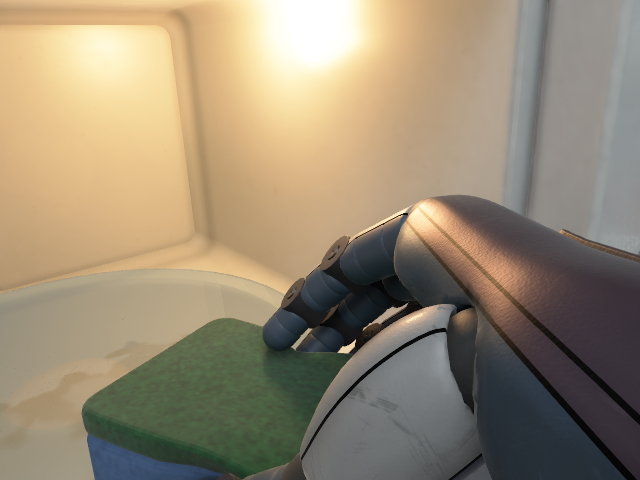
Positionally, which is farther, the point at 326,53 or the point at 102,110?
the point at 102,110

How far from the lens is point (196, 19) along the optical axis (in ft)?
1.236

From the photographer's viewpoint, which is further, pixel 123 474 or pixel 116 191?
pixel 116 191

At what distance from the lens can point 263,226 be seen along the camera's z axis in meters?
0.375

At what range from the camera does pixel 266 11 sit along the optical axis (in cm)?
30.9

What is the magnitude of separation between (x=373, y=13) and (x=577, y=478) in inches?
9.16

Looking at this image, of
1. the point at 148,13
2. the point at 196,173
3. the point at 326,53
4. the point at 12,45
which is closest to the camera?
the point at 326,53

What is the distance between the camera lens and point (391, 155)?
0.257 meters

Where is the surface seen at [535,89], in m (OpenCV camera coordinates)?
(0.086, -0.060, 0.202)

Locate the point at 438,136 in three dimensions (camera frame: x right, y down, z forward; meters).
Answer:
(0.054, -0.047, 0.231)

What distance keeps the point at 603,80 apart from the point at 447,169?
0.070 metres

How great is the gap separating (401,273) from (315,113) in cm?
20.9

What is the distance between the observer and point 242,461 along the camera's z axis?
12.0cm

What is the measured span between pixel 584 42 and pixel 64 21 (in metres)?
0.327

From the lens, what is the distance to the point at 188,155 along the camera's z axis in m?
0.430

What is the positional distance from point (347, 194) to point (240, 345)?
14.0cm

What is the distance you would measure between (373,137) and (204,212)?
0.733 ft

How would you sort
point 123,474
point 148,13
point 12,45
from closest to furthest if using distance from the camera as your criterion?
point 123,474, point 12,45, point 148,13

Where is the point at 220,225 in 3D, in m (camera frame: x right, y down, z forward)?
(-0.084, -0.012, 0.432)

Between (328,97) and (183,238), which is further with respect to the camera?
(183,238)

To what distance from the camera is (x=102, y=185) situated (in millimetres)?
395

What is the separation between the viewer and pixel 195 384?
0.152 meters

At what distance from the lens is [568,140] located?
19.8 cm
